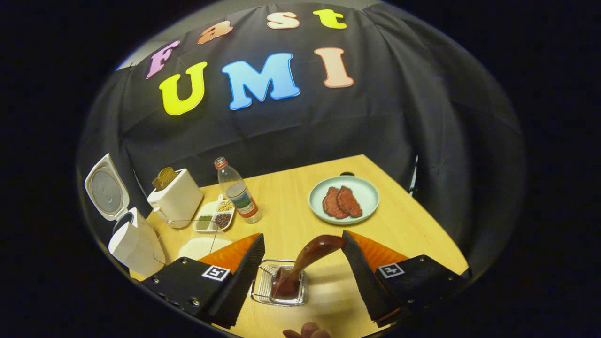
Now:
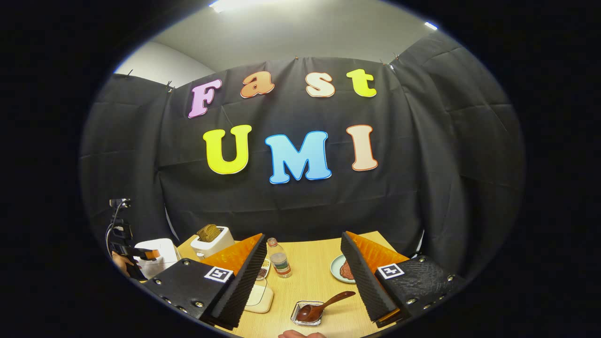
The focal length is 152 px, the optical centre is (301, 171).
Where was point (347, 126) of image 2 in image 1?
[314, 48]
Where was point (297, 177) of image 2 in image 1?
[261, 98]
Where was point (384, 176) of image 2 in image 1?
[363, 95]
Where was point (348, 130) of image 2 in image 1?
[316, 51]
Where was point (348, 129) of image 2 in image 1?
[316, 51]
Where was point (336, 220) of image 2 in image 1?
[313, 144]
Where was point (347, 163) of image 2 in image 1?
[318, 80]
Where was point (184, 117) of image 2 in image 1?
[143, 80]
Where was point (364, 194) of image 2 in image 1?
[342, 114]
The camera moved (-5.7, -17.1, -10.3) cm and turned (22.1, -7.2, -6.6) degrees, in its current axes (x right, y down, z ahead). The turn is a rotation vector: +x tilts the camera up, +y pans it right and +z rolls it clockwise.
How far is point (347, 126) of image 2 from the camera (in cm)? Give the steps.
Same point in image 1: (314, 48)
Lens distortion: too large to triangulate
Estimated depth ≈ 85.4 cm
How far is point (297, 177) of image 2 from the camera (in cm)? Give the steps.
Same point in image 1: (261, 98)
Lens distortion: too large to triangulate
Estimated depth ≈ 85.5 cm
